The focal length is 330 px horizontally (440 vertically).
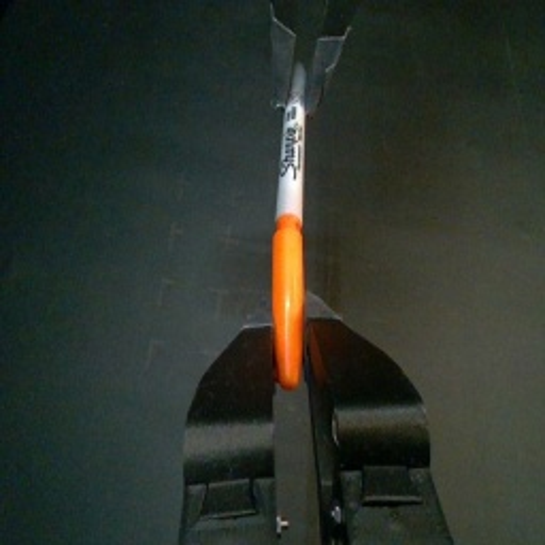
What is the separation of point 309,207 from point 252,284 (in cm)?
6.8

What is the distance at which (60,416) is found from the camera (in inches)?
8.85

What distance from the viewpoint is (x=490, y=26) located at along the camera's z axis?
1.087ft

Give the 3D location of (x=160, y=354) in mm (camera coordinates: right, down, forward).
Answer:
(-79, 42, 237)

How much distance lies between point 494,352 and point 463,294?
1.48 inches

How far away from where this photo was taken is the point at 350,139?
0.29m

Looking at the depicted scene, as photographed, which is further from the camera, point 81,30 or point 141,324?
point 81,30

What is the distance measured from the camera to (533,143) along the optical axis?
0.29 m

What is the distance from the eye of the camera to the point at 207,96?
29.8cm

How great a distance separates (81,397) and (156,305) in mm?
68

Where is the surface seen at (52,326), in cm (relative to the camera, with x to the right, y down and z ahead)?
(-16.0, 2.8, 24.1)

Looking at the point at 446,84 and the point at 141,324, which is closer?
the point at 141,324

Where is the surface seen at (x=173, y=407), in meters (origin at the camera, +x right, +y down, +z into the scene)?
(-0.067, 0.067, 0.226)

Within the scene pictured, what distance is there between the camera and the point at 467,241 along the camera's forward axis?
0.27 metres

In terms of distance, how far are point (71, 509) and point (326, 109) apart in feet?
0.98

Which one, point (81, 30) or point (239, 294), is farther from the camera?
point (81, 30)

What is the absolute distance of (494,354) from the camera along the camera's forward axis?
24.3 centimetres

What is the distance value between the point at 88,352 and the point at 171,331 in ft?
0.20

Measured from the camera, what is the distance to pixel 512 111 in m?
0.30

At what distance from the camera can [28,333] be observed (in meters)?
0.24

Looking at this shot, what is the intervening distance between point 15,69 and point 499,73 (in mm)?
451
